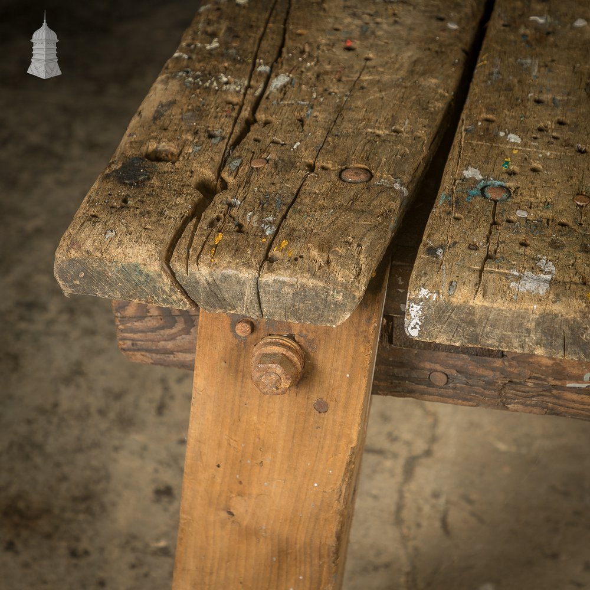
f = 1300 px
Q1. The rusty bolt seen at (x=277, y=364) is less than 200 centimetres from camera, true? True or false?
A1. True

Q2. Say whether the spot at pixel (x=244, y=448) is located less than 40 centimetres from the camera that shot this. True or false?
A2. False

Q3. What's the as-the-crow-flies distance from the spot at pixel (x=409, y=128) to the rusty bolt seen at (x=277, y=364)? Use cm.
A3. 15.0 centimetres

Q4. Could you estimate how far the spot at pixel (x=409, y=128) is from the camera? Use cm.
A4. 71.9 centimetres

